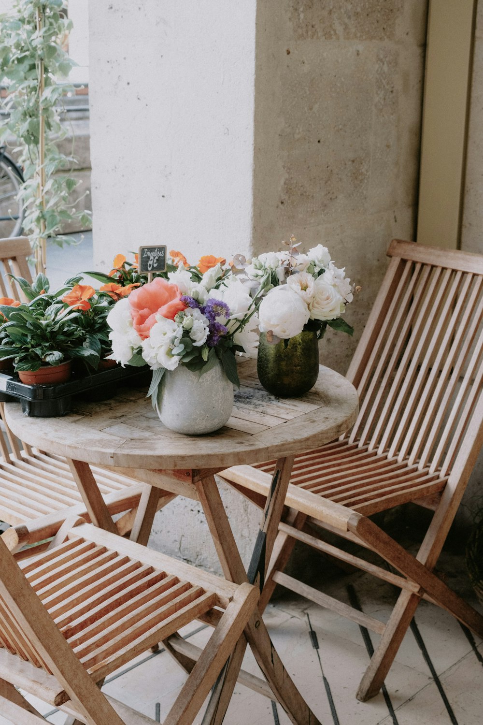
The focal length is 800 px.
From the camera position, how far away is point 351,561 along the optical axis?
8.04 feet

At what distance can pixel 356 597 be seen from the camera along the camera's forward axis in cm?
292

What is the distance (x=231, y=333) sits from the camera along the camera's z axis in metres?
1.71

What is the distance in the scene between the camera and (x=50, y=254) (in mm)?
6543

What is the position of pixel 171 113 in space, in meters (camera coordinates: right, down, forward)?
(-0.24, -0.85, 2.73)

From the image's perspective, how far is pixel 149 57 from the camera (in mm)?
2752

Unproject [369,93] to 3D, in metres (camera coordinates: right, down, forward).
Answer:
(0.46, -0.97, 2.89)

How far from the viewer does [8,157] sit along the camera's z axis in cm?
598

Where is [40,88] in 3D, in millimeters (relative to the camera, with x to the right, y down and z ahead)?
(-976, -1328, 3883)

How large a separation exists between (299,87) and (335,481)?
1275mm

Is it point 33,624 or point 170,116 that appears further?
point 170,116

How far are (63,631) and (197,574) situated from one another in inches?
13.9

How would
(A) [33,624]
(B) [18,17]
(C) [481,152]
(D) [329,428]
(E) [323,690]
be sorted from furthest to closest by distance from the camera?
(B) [18,17] > (C) [481,152] > (E) [323,690] > (D) [329,428] > (A) [33,624]

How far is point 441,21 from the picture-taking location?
2967 mm

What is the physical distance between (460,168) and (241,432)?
1749 millimetres

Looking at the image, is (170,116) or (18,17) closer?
(170,116)

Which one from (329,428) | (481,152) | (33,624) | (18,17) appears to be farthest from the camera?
(18,17)

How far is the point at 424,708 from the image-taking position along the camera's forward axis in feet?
7.70

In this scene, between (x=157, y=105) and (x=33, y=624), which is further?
(x=157, y=105)

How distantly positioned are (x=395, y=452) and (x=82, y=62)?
10.4 feet

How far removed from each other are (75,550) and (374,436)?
3.92 feet

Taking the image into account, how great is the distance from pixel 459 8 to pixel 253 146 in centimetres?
106

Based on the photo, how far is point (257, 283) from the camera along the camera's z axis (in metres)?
1.87
